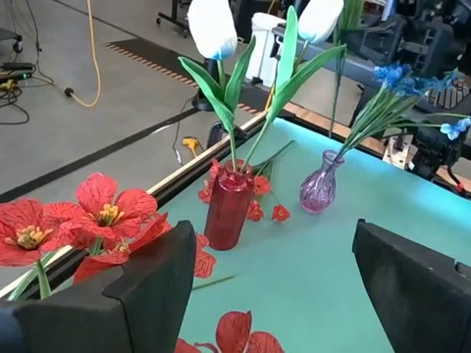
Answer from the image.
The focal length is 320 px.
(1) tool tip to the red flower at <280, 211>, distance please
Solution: 40.4 cm
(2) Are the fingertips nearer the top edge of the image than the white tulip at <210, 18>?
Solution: no
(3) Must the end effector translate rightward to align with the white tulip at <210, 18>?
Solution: no
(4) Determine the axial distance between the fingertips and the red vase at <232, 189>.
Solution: 26.8 cm
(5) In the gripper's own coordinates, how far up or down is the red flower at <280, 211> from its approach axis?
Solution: 16.6 cm down
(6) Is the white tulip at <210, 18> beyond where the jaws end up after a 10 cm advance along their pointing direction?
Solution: yes
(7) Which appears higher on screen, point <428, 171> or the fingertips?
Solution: point <428, 171>
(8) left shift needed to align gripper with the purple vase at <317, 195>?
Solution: no
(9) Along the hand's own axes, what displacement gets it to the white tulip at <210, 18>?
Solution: 3.8 cm left / 8.6 cm up / 14.9 cm forward
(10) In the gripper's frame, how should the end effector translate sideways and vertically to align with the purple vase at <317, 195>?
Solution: 10.3 cm right / 15.2 cm down
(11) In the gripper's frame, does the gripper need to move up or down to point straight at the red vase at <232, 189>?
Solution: down
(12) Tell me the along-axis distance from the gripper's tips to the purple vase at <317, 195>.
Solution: 39.7 cm
